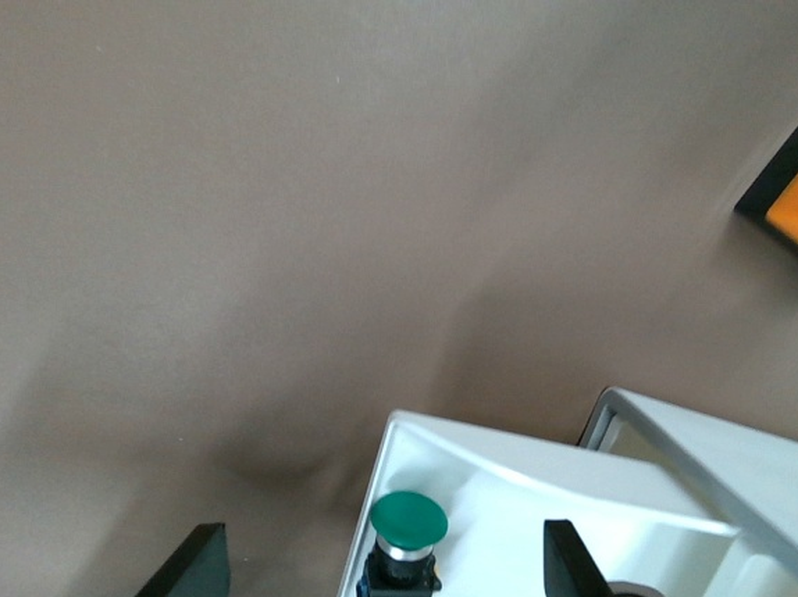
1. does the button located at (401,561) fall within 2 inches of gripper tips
No
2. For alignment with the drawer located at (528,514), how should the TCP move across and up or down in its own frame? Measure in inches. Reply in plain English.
In the tool frame, pointing the fingers straight at the drawer located at (528,514) calls for a shift of 2.7 inches right and 1.9 inches down.
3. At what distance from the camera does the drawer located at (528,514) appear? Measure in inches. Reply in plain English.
In this image, the depth of the drawer located at (528,514) is roughly 11.1 inches.
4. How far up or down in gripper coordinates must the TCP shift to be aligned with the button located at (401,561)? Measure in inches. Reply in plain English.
For the arm to point straight at the button located at (401,561), its up/down shift in the gripper's own frame is 2.1 inches down.
